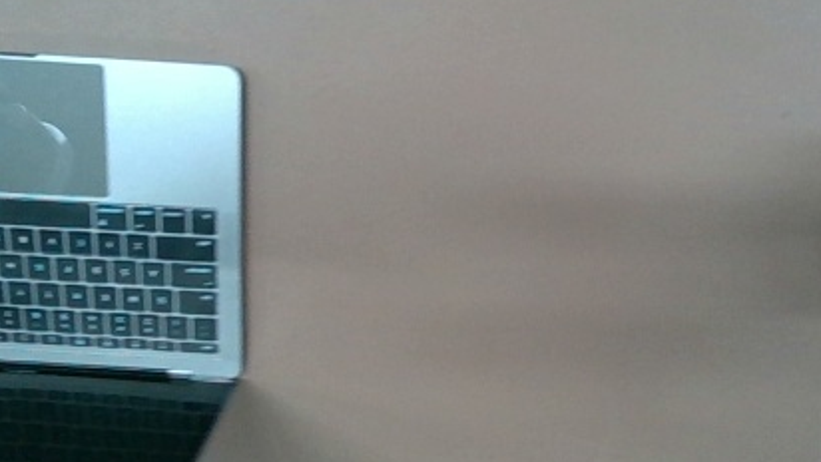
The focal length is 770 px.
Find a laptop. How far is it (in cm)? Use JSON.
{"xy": [18, 212], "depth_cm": 49.9}
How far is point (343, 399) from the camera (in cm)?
54.1
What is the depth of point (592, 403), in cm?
54.5
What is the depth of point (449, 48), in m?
0.487
